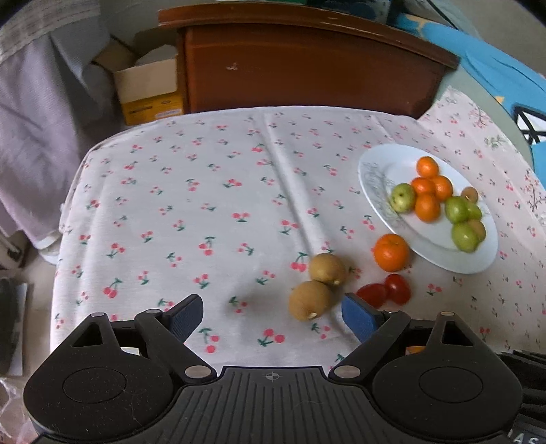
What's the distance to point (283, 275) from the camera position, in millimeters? It's 194 millimeters away.
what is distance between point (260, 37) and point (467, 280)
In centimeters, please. Roughly 37.5 centimeters in a straight line.
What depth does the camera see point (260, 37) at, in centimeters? It's roughly 25.8 centimeters from the lens.
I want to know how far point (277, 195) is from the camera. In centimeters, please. Estimated at 24.4 centimeters.
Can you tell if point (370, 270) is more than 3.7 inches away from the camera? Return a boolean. true
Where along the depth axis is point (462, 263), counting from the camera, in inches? About 8.0 inches from the camera.
